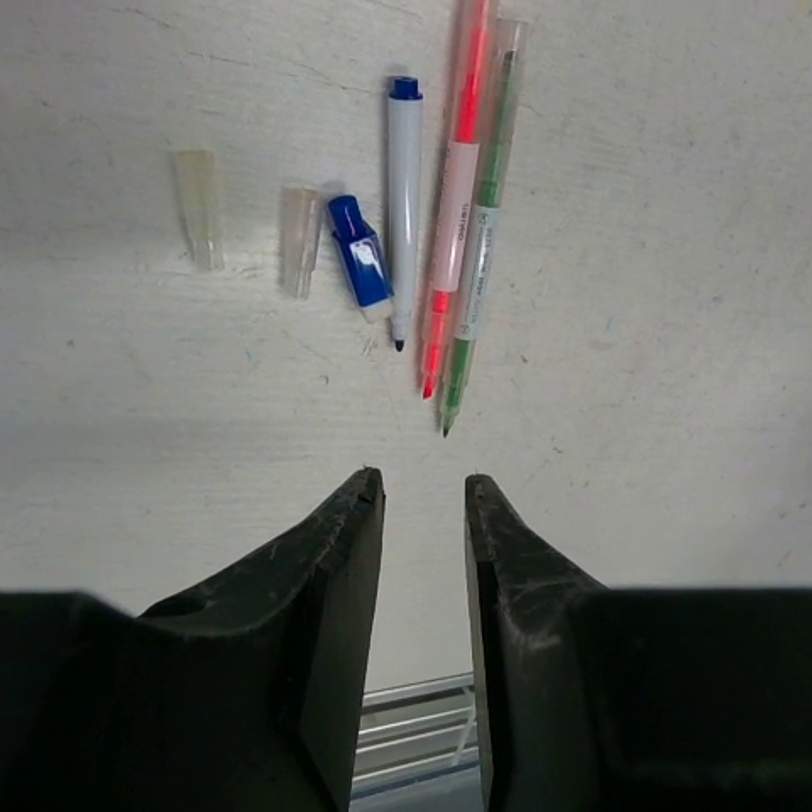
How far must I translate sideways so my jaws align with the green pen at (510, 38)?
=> right 0.9 inches
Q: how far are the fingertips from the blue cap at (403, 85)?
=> around 4.5 inches
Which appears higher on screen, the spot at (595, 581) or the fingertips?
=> the fingertips
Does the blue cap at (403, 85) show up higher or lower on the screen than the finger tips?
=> higher
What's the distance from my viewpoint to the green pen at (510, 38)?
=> around 7.7 inches
